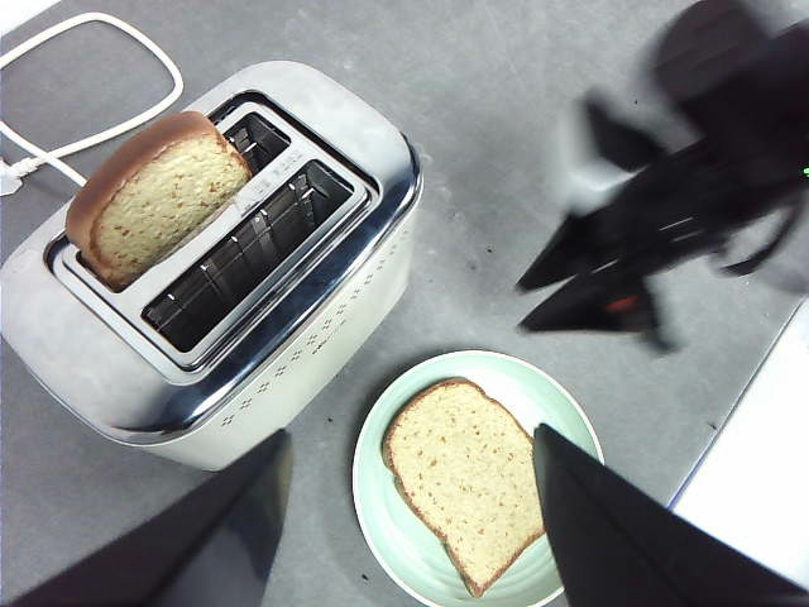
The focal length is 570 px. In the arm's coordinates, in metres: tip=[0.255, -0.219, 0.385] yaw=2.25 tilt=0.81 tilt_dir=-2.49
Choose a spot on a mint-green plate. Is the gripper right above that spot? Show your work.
Mint-green plate: pixel (406, 546)
Where the gripper would land: (405, 542)
Gap right in the picture ≈ 0.000 m
Gap up in the picture ≈ -0.004 m
Picture right, in the arm's axes = (cos(yaw), sin(yaw)) = (cos(2.25), sin(2.25)) = (-0.628, 0.778)
Picture up, in the arm's axes = (-sin(yaw), cos(yaw)) = (-0.778, -0.628)
Move = gap right · picture right + gap up · picture up = 0.000 · (-0.628, 0.778) + (-0.004) · (-0.778, -0.628) = (0.003, 0.003) m
Target = tip + move = (0.255, -0.219) + (0.003, 0.003) = (0.258, -0.216) m
Length of the move = √(0.003² + 0.003²) = 0.004 m
Lined up (within 0.02 m)? 0.004 < 0.02, so yes
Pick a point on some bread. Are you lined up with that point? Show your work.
Bread: pixel (459, 455)
Where the gripper would land: (405, 542)
Gap right in the picture ≈ 0.040 m
Gap up in the picture ≈ 0.058 m
Picture right, in the arm's axes = (cos(yaw), sin(yaw)) = (cos(2.25), sin(2.25)) = (-0.628, 0.778)
Picture up, in the arm's axes = (-sin(yaw), cos(yaw)) = (-0.778, -0.628)
Move = gap right · picture right + gap up · picture up = 0.040 · (-0.628, 0.778) + 0.058 · (-0.778, -0.628) = (-0.070, -0.005) m
Target = tip + move = (0.255, -0.219) + (-0.070, -0.005) = (0.185, -0.224) m
Length of the move = √((-0.070)² + (-0.005)²) = 0.070 m
Lined up (within 0.02 m)? 0.070 ≥ 0.02, so no
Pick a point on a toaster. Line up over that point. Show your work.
Toaster: pixel (186, 366)
Where the gripper would land: (405, 542)
Gap right in the picture ≈ -0.119 m
Gap up in the picture ≈ 0.078 m
Picture right, in the arm's axes = (cos(yaw), sin(yaw)) = (cos(2.25), sin(2.25)) = (-0.628, 0.778)
Picture up, in the arm's axes = (-sin(yaw), cos(yaw)) = (-0.778, -0.628)
Move = gap right · picture right + gap up · picture up = -0.119 · (-0.628, 0.778) + 0.078 · (-0.778, -0.628) = (0.014, -0.142) m
Target = tip + move = (0.255, -0.219) + (0.014, -0.142) = (0.269, -0.361) m
Length of the move = √(0.014² + (-0.142)²) = 0.143 m
Lined up already (within 0.02 m)? 0.143 ≥ 0.02, so no
